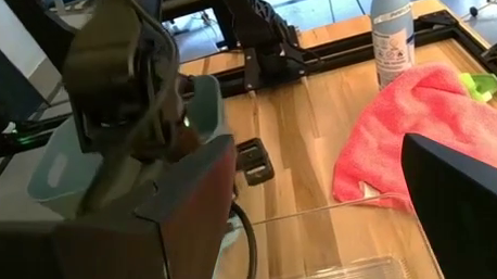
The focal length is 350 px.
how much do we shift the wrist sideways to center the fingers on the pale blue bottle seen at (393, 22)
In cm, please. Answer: 13.1 centimeters right
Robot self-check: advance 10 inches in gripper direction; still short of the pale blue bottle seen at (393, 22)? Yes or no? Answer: yes
